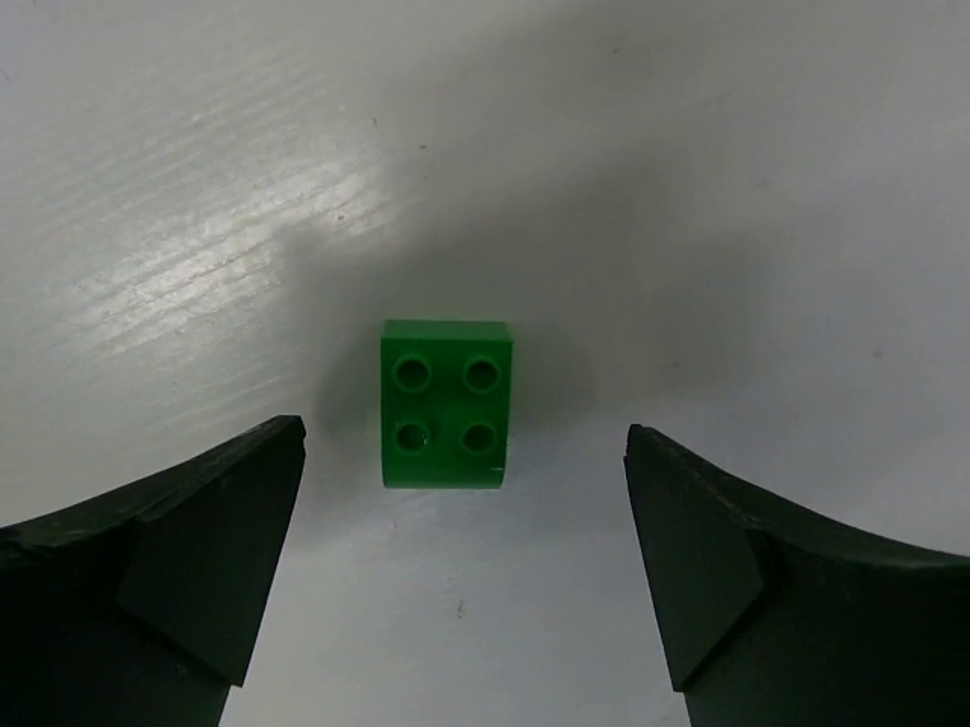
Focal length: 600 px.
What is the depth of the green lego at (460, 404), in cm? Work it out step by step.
Physical size ≈ 3.1 cm
Opposite edges: (381, 404), (508, 404)
Size in the image = 508 - 381 = 127 px
Distance = focal length × physical size / size in the image = 600 × 3.1 / 127 = 14.6 cm
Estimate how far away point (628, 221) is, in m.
0.15
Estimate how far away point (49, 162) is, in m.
0.14
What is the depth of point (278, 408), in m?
0.16
